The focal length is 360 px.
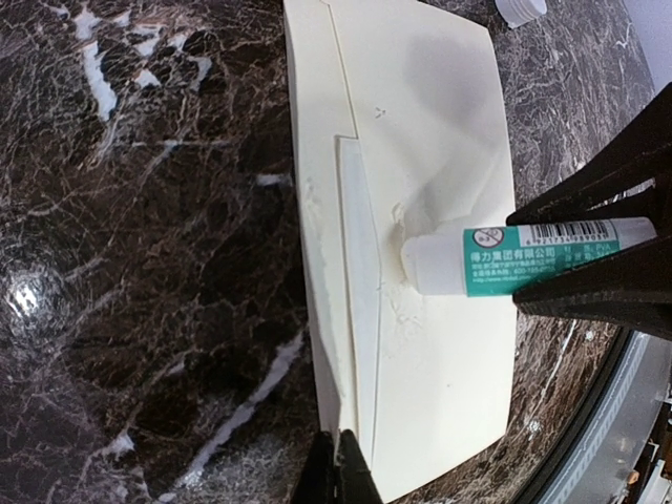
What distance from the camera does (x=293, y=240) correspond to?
4.34 inches

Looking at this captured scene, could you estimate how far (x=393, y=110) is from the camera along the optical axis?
0.12 metres

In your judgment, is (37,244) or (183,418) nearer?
(37,244)

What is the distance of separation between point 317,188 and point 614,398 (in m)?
0.38

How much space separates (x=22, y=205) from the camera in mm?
73

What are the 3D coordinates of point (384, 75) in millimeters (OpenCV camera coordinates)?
(21, -66, 122)

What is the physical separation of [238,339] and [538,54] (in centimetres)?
23.1

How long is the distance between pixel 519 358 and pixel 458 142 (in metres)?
0.12

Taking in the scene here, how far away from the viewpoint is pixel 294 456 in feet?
0.37

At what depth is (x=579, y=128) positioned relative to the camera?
201 millimetres

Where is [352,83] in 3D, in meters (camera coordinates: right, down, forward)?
(0.009, -0.059, 0.116)

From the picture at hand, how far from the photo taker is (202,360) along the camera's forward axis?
99 mm

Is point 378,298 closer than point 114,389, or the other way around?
point 114,389

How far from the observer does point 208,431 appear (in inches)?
3.93

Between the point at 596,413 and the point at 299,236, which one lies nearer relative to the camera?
the point at 299,236

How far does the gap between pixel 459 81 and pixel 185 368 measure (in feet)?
0.51

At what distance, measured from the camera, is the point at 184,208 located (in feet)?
0.31
